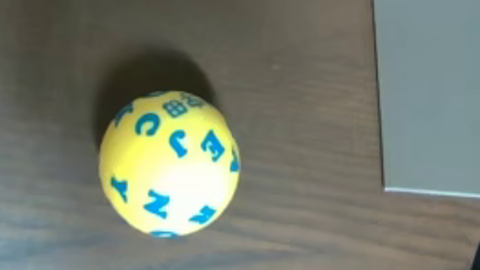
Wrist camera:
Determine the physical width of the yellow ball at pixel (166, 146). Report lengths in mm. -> 61
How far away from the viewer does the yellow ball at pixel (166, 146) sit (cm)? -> 25.2
